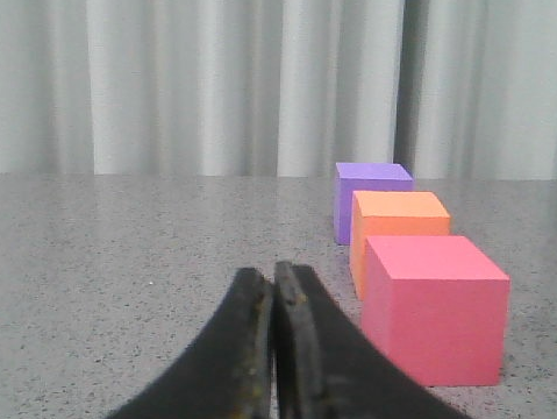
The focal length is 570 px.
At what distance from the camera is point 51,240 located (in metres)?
0.492

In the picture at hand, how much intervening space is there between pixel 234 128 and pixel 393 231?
38.3 centimetres

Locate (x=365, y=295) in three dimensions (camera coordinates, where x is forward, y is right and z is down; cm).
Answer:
(34.6, 5.2, 5.1)

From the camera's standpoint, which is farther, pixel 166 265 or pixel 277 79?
pixel 277 79

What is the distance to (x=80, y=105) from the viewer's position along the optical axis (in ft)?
2.347

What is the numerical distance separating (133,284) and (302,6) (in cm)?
40.4

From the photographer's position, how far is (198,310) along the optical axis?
0.377 metres

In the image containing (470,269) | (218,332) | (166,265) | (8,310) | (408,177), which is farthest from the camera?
(408,177)

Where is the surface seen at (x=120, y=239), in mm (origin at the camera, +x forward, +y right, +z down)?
(495, -137, 25)

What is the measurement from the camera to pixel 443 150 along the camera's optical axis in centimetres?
72.2

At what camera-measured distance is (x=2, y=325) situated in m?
0.354

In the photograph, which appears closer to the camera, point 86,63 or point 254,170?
point 86,63

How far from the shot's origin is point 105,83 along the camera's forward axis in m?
0.680

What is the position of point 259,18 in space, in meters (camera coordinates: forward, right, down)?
(0.697, -0.023, -0.238)

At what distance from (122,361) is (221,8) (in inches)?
18.43

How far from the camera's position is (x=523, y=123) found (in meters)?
0.720

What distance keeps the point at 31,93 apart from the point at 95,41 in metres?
0.114

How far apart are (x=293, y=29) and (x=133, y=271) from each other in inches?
14.66

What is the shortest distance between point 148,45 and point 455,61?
380mm

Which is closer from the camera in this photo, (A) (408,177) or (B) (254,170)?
(A) (408,177)

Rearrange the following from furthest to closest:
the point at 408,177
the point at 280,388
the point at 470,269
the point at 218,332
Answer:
the point at 408,177 > the point at 470,269 > the point at 280,388 > the point at 218,332

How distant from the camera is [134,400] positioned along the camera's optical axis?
7.0cm

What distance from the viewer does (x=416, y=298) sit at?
289 mm
